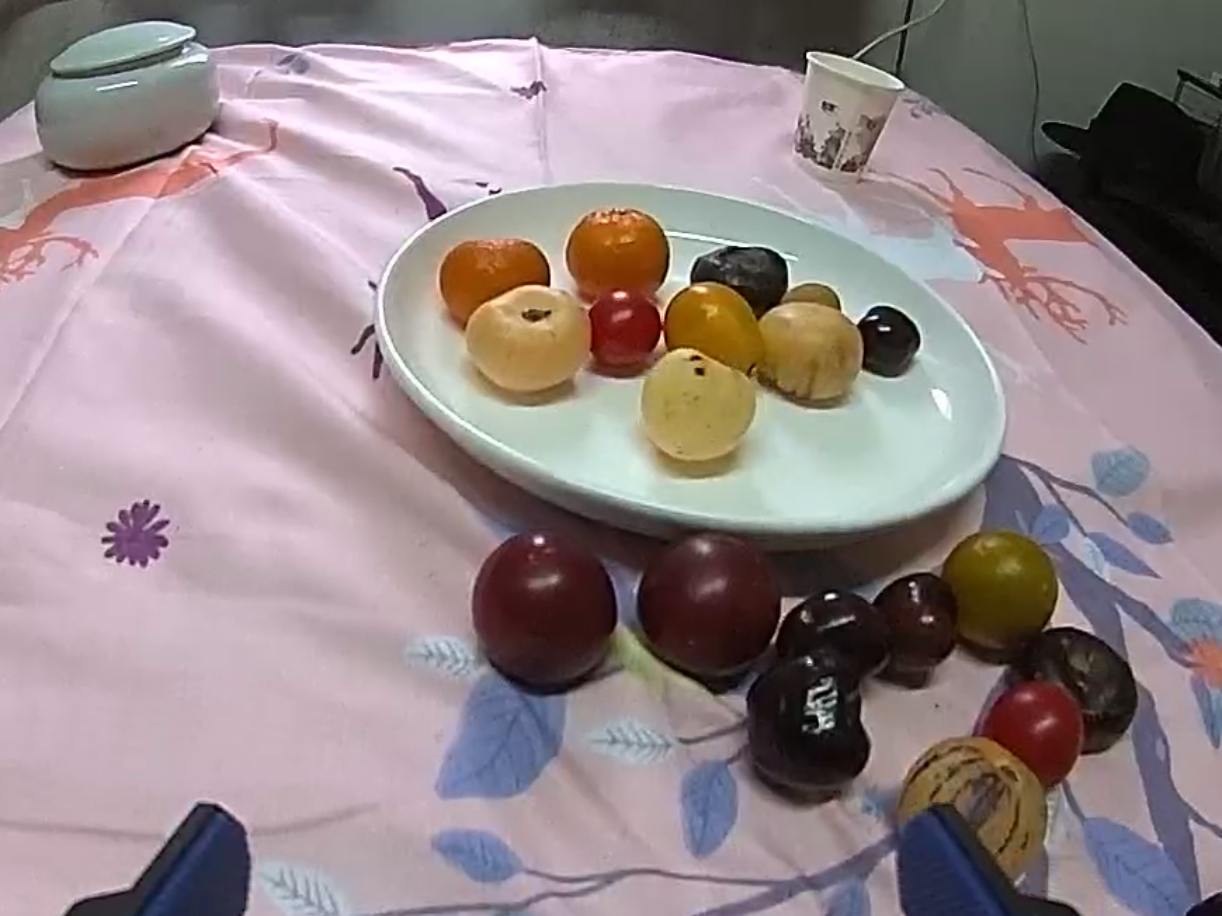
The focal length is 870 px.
**After mirroring the image left-to-right, is the paper cup on the left or right side?**
Left.

**For the shortest reach from an image edge to the paper cup, should the arm enter from the left or right edge?**
Right.

**Cutting a taut straight cable from the camera to each object, which object, the paper cup or the dark fruit at (x=542, y=607), gets the longer cable?**
The paper cup.

**With y measured downward from the top of the image, whose center has the lower y number, the dark fruit at (x=542, y=607) or the paper cup?**
The paper cup.

